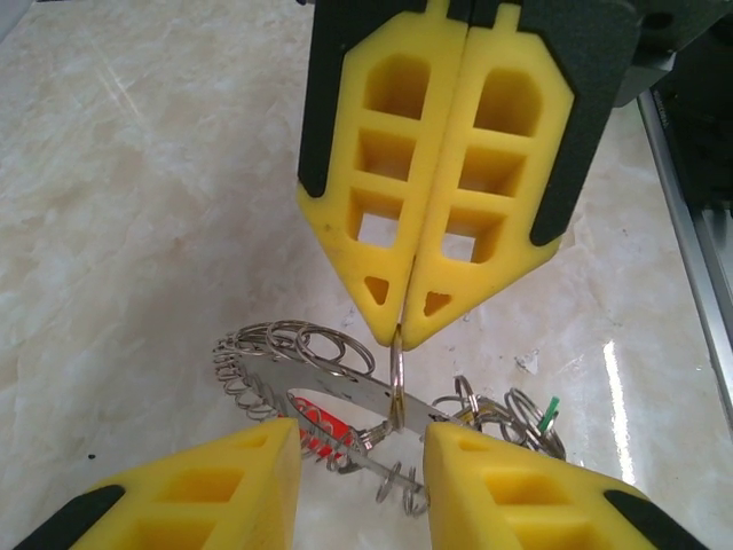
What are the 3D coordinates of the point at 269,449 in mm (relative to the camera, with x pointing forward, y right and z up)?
(76, -15, -29)

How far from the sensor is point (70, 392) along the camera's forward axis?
29.5 cm

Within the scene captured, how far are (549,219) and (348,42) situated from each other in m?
0.047

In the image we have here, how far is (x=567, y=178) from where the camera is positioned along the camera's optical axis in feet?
0.256

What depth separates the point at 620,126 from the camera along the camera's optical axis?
1.170 ft

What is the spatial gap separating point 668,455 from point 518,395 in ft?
0.260

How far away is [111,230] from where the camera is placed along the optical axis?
0.366 metres

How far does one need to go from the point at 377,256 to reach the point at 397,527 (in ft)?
0.648

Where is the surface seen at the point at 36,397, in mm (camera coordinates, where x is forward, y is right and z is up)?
(297, -215, -79)

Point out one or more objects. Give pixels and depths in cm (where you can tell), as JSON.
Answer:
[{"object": "keyring", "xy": [397, 384]}, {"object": "green tag", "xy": [551, 407], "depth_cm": 24.7}]

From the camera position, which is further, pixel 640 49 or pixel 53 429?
pixel 53 429

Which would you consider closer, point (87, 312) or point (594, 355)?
point (594, 355)

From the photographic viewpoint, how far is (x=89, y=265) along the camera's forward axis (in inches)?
13.80

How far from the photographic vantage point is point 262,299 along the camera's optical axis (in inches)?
12.39

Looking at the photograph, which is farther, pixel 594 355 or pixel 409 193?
pixel 594 355

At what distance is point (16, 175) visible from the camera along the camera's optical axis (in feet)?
1.372

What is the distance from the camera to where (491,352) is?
0.275 m

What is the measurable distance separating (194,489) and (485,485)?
0.151ft
